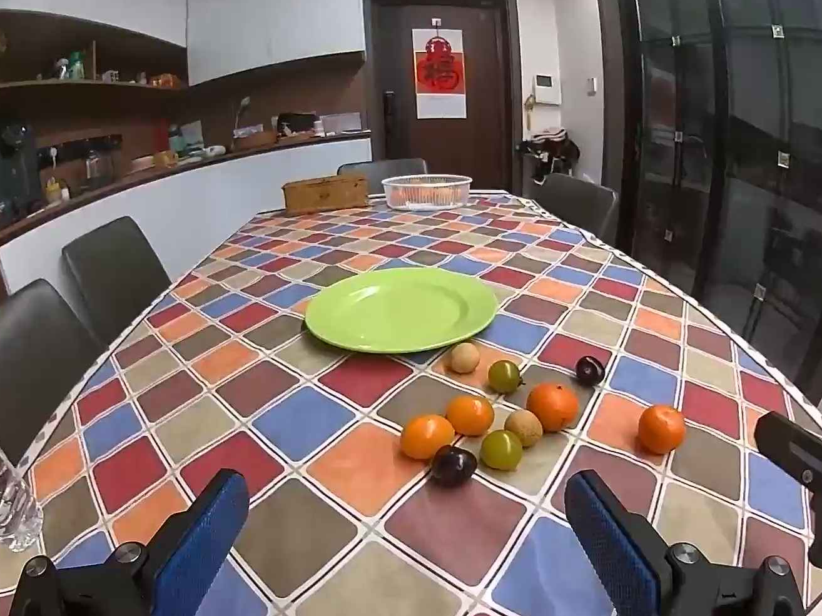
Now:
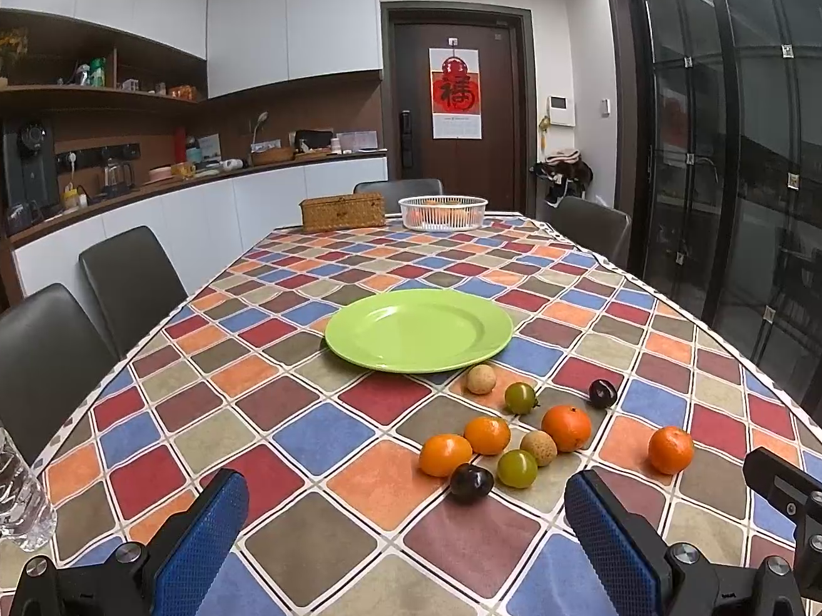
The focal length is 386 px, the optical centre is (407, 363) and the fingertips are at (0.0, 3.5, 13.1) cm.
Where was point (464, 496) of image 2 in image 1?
[447, 479]
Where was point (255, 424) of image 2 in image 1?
[235, 411]
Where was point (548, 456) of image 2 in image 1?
[533, 436]
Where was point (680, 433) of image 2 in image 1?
[671, 411]
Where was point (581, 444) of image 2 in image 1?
[568, 423]
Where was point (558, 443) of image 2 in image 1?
[544, 422]
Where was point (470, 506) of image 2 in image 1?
[452, 490]
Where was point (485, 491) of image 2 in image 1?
[467, 473]
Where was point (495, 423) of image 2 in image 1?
[478, 402]
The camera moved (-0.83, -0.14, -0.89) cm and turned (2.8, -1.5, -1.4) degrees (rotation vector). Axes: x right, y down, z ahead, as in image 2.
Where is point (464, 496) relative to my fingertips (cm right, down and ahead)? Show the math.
In image 1: (447, 479)
Lens distortion: small
Without the rotation = (447, 479) rotated by (-2.8, 1.5, 1.4) degrees = (455, 501)
Disparity in x = 455 - 464 = -9 px, too small to triangulate
Estimated depth ≈ 24.0 cm
Right of the camera ≈ 3.8 cm
Down from the camera ≈ 8.7 cm
Offset = (right, down, depth) - fingertips = (3.8, 8.7, 24.0) - (0.0, 3.5, 13.1) = (3.8, 5.2, 10.9) cm
Would closing now pinch that exact spot? no
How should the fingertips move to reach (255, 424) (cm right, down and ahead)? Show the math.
In image 1: (235, 411)
Lens distortion: too large to triangulate
Estimated depth ≈ 32.7 cm
Right of the camera ≈ -13.7 cm
Down from the camera ≈ 5.6 cm
Offset = (right, down, depth) - fingertips = (-13.7, 5.6, 32.7) - (0.0, 3.5, 13.1) = (-13.7, 2.1, 19.6) cm
Would closing now pinch that exact spot? no
